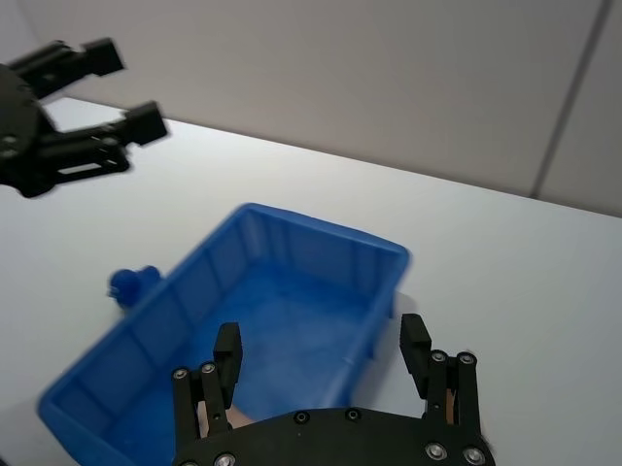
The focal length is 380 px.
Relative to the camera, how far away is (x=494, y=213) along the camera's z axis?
0.460 m

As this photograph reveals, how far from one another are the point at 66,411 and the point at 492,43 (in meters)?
0.507

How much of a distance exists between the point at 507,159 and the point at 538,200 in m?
0.068

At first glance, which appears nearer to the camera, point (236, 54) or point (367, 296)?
point (367, 296)

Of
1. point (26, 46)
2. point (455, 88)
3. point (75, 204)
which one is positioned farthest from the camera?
point (26, 46)

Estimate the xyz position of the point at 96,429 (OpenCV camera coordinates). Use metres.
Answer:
(-0.160, 0.148, 0.285)

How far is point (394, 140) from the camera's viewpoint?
1.760 ft

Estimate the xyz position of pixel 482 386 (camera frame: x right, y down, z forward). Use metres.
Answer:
(0.140, 0.124, 0.307)

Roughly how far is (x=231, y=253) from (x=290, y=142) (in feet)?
0.998

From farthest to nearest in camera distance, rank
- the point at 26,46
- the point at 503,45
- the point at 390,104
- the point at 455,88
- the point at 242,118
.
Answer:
the point at 26,46, the point at 242,118, the point at 390,104, the point at 455,88, the point at 503,45

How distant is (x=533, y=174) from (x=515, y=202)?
0.131ft

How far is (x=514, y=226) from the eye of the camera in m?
0.440

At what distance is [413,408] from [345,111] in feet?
1.318

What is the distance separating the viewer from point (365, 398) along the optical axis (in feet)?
1.004

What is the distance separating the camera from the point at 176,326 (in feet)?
1.110

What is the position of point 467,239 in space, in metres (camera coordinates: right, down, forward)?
(0.179, 0.007, 0.432)

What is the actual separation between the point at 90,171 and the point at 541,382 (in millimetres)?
352

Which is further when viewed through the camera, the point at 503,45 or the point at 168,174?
the point at 168,174

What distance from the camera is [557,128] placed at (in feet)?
1.384

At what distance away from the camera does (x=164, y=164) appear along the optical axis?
607mm

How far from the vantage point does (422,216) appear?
46.8cm

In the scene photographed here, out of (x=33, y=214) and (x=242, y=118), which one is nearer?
(x=33, y=214)

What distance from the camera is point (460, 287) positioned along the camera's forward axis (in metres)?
0.383
